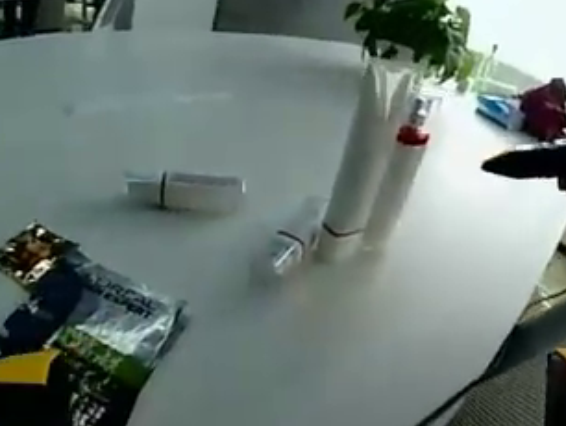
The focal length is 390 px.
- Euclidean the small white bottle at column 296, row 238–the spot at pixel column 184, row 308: 114mm
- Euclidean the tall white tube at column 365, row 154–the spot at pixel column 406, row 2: 871mm
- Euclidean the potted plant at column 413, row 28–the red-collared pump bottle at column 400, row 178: 794mm
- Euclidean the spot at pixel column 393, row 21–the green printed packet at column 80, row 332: 1049mm
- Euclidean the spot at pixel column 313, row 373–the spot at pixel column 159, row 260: 156mm
